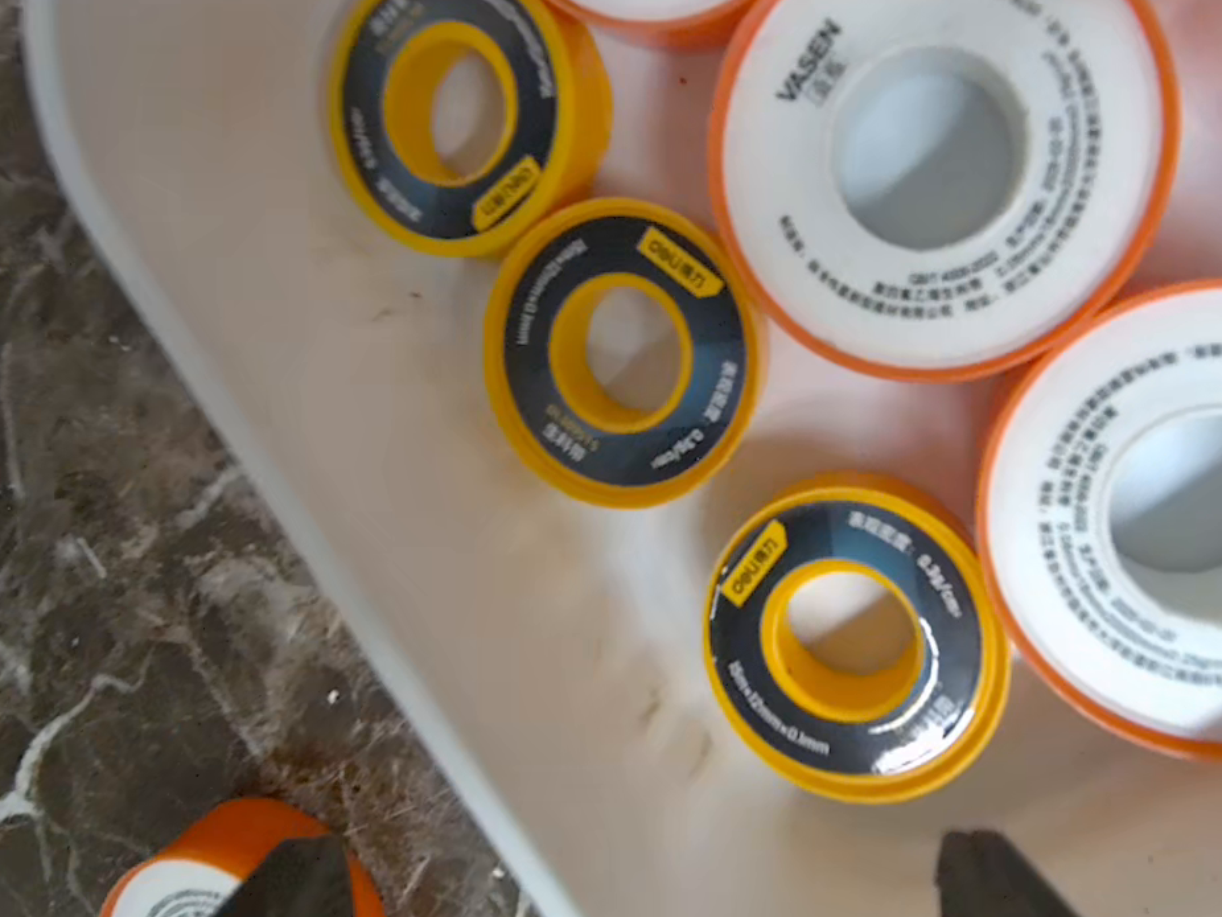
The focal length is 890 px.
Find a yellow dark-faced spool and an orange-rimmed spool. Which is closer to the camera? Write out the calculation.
Yellow dark-faced spool: pixel (448, 13), depth: about 17.1 cm
Orange-rimmed spool: pixel (184, 883), depth: about 21.7 cm
Compare the depths: 17.1 < 21.7
Closer: yellow dark-faced spool
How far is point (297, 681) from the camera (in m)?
0.229
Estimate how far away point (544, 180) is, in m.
0.169
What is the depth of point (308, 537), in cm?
14.1
